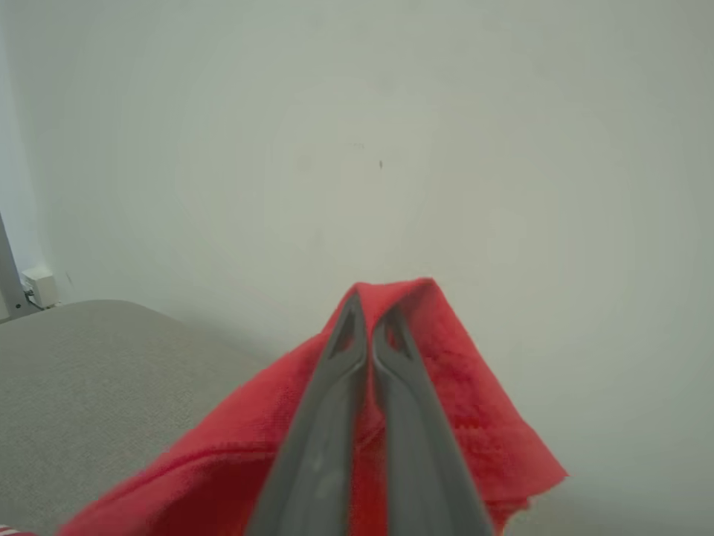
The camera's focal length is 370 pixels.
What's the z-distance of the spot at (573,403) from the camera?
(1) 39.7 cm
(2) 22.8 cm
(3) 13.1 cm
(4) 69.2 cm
1
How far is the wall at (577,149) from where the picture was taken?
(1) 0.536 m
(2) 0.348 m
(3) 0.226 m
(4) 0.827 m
2
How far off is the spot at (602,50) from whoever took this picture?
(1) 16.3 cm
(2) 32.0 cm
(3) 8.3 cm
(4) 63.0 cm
2
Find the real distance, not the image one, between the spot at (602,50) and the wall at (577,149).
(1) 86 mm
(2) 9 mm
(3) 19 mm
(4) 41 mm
1
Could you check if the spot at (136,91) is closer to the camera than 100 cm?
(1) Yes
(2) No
1
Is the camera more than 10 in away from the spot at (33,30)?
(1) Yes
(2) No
1
